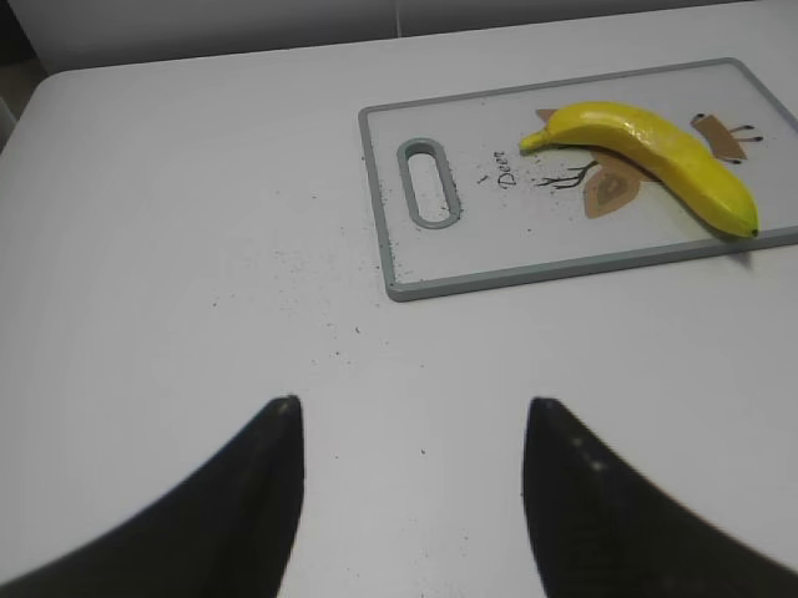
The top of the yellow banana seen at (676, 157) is 4 cm above the tabletop.
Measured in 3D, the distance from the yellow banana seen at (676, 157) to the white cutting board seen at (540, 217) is 11 cm.
